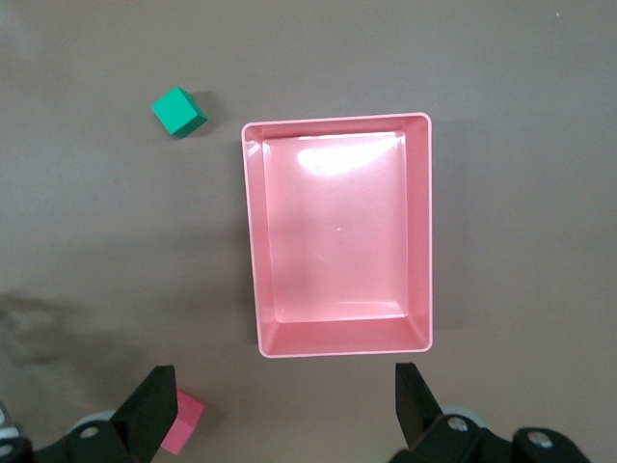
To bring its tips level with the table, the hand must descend 0.435 m.
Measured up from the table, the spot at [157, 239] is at 0.000 m.
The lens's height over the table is 0.586 m.
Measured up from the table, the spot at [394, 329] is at 0.035 m.
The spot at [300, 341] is 0.062 m above the table.
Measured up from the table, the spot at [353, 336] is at 0.055 m.
